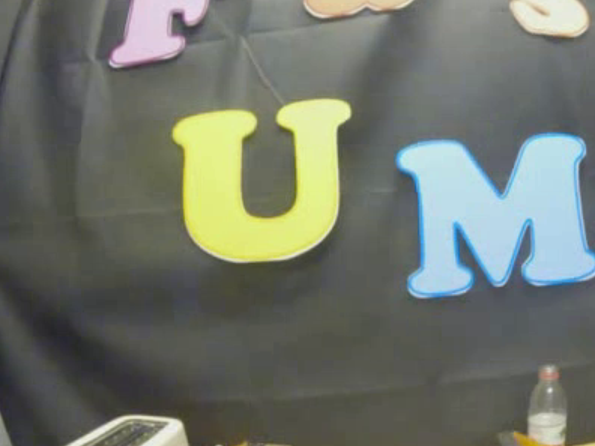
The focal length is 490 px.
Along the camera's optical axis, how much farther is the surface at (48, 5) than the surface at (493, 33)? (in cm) About 18.8 cm.
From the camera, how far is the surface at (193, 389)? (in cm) About 87.5 cm.
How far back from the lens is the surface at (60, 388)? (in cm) About 90.5 cm.
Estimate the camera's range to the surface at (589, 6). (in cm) About 87.0 cm.
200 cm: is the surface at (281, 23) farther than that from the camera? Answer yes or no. No.
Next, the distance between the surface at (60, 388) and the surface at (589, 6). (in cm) About 154.7 cm.
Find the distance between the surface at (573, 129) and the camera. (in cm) About 84.2 cm.
